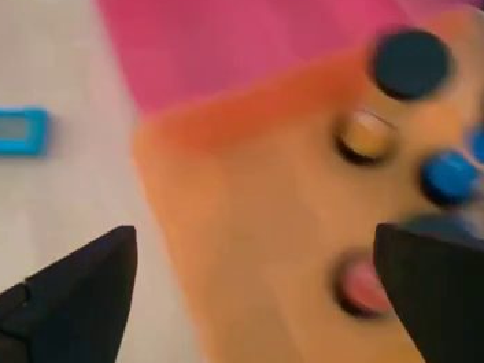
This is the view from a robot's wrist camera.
The fingertips would come level with the teal block at 0,130 after a forward move of 225mm.
The fingertips would come level with the cylinders at 447,171 after a forward move of 182mm.
Aligning the TCP with the cylinders at 447,171 requires a shift to the right.
